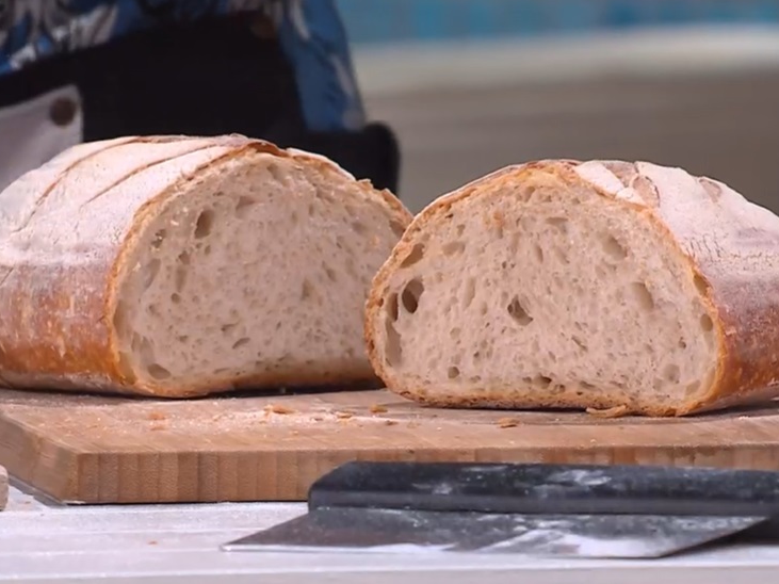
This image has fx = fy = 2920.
Prompt: Tell which is farther away: the stainless steel blade or the halved bread loaf seen at column 600, row 295.
Response: halved bread loaf

Prompt: Give me the depth of the black handle of scraper seen at column 584, row 491. Use centimetres. Leave out the unit.
Response: 81.7

Prompt: Find the depth of the wooden cutting board seen at column 396, row 432. Use centimetres. Leave out the unit.
Response: 95.2

Prompt: What is the Euclidean distance between the wooden cutting board seen at column 396, row 432 and the metal dough scraper seen at column 550, row 511 (centimetres)? Leave out the unit.
Response: 14.1

Prompt: Estimate, in the real 3D scene, the distance from the stainless steel blade seen at column 495, row 534 to the black handle of scraper seen at column 584, row 491. Use centimetres. Leave out the unit.
Response: 3.0

